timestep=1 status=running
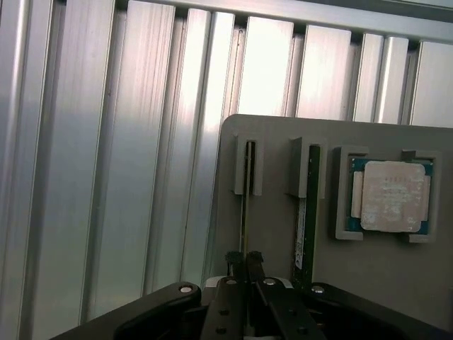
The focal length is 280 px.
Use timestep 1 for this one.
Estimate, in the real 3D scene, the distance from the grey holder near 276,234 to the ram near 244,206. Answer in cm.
3.2 centimetres

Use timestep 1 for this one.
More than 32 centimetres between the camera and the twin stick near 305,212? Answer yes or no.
no

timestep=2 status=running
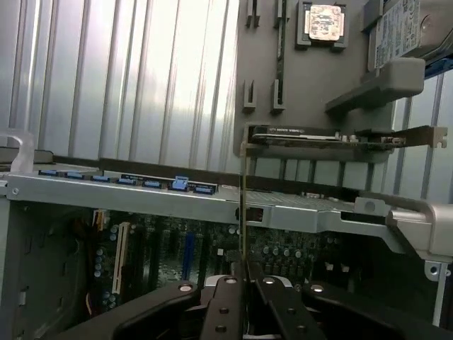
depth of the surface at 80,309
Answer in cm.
33.6 centimetres

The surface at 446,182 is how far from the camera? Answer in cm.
38.1 centimetres

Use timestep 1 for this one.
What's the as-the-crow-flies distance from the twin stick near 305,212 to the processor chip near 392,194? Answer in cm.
5.6 centimetres

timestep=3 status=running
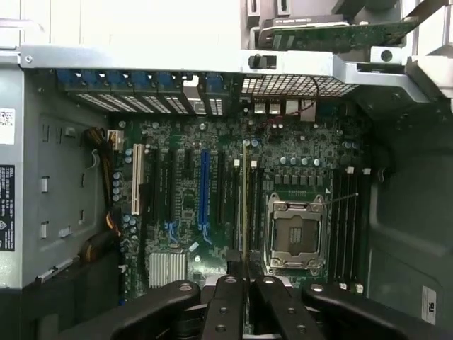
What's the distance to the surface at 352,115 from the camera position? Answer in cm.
32.2 centimetres

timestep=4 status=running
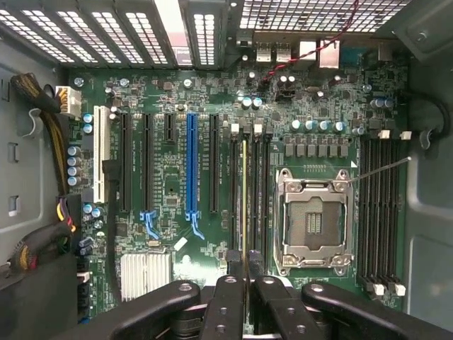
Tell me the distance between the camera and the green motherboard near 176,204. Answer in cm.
26.3 centimetres

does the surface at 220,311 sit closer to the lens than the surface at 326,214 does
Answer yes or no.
yes

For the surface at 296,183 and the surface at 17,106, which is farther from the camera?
the surface at 296,183

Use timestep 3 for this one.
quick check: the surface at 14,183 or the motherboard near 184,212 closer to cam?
the surface at 14,183

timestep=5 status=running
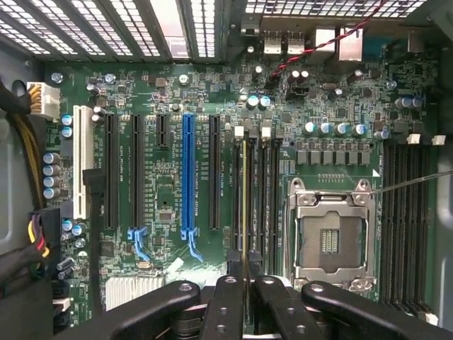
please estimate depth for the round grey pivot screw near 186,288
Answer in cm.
10.0 centimetres

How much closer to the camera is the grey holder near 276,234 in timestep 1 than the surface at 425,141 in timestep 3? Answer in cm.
7.4 centimetres

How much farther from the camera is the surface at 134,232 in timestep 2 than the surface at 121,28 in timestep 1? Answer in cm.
15.9 centimetres

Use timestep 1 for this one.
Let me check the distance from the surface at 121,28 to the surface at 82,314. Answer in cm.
19.5 centimetres

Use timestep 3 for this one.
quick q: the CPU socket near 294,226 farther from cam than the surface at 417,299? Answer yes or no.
yes

